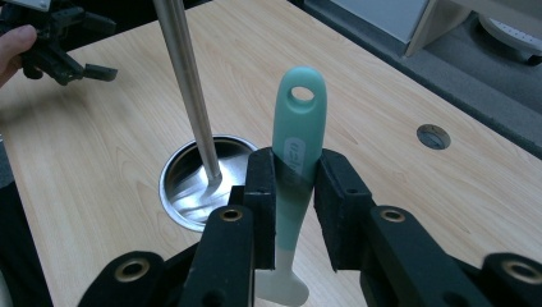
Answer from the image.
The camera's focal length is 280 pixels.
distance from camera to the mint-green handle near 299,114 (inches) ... 4
